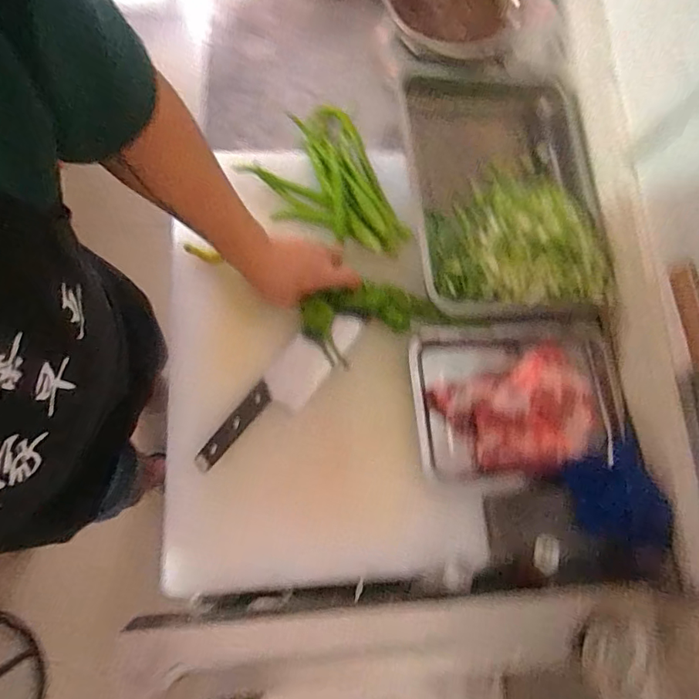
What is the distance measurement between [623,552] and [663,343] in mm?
266

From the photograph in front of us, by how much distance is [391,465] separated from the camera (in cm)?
62.8

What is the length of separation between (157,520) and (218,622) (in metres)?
1.005

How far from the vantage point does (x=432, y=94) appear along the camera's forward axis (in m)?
0.762

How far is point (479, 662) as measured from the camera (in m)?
0.552

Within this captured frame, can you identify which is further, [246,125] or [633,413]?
[246,125]

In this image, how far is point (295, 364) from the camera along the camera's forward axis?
0.628m

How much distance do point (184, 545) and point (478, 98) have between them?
30.71 inches

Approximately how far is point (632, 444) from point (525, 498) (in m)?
0.157

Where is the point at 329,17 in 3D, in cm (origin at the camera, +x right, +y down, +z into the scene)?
(-3.4, -57.8, 83.7)

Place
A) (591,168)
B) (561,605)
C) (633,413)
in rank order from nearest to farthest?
1. (561,605)
2. (633,413)
3. (591,168)

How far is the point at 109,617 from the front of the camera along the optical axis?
4.273ft

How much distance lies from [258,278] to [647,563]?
0.567 meters

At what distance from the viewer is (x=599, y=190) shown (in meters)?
0.717

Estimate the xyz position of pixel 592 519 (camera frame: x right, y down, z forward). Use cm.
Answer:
(31.3, 21.9, 61.8)

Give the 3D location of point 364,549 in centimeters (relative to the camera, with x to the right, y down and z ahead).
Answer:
(1.8, 24.5, 58.8)

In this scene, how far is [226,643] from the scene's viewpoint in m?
0.503

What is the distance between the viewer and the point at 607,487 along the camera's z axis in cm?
63.0

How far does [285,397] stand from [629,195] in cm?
54.7

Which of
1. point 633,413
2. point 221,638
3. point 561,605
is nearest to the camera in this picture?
point 221,638

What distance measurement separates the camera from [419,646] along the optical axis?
0.540m

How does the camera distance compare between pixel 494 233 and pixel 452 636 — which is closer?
pixel 452 636

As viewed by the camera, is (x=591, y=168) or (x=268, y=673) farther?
(x=591, y=168)
